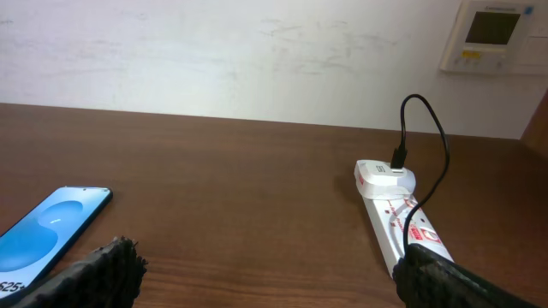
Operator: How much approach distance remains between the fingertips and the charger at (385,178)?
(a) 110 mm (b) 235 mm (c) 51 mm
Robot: b
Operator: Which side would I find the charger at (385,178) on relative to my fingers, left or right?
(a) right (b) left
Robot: a
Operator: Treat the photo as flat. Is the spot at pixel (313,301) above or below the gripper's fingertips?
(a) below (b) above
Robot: a
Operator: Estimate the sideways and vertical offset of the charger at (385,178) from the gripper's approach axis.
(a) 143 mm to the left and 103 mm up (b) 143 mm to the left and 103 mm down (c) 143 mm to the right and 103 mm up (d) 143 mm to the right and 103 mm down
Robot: d
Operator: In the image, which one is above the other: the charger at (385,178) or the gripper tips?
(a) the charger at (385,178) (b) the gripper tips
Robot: a
